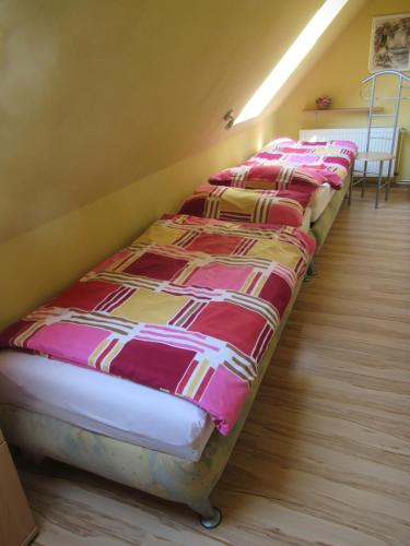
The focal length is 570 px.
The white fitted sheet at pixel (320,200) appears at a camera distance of 378 centimeters.
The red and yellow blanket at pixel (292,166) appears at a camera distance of 405 centimeters.
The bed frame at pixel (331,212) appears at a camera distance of 411 centimeters.
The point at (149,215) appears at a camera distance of 353 centimeters.
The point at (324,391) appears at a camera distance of 292 centimeters.
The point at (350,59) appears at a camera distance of 514 centimeters.
